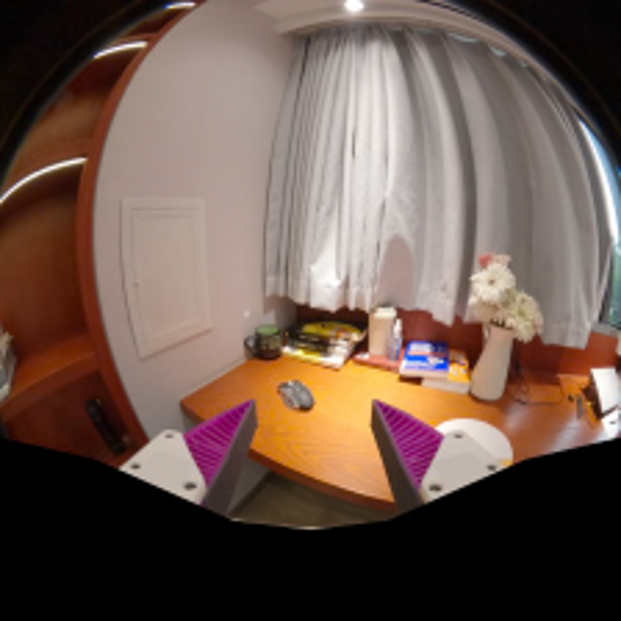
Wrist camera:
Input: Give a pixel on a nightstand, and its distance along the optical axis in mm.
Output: no nightstand visible
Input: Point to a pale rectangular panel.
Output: (164, 273)
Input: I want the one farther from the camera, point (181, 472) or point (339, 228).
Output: point (339, 228)
